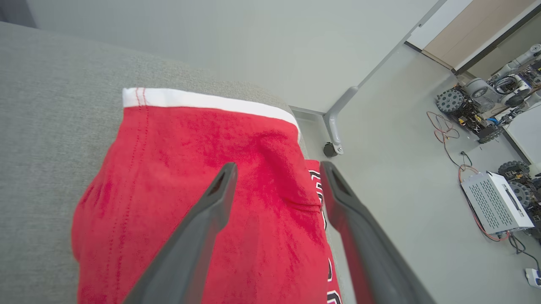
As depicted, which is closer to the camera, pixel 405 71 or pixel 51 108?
pixel 51 108

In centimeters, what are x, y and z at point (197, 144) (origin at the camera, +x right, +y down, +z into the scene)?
(-5.3, -0.5, 15.5)

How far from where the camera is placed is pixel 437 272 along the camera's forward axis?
2.886 ft

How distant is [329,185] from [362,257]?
0.110 ft

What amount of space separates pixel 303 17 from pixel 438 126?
1762 mm

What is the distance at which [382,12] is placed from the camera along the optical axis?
1.834 ft

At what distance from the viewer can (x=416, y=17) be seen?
1.932 ft

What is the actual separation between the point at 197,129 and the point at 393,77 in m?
2.17

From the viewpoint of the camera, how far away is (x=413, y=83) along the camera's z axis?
200.4 cm

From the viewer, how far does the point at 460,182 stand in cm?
135.0

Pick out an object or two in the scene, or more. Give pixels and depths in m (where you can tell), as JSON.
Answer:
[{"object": "floor", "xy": [401, 190], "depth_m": 1.065}, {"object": "garment", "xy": [169, 181], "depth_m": 0.134}, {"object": "white band", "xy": [202, 100]}, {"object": "silver box", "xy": [495, 202], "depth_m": 1.116}, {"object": "wheel", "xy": [329, 150], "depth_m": 0.903}]

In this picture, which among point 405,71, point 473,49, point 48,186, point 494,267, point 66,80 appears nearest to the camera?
point 48,186

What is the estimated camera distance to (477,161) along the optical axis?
164.8cm

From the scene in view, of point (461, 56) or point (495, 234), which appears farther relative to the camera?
point (461, 56)

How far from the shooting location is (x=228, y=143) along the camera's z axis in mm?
163

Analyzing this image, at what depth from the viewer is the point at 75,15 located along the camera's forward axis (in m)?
0.45

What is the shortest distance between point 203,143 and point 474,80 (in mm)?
2503

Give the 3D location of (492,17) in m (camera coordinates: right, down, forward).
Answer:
(2.902, -1.732, 2.495)
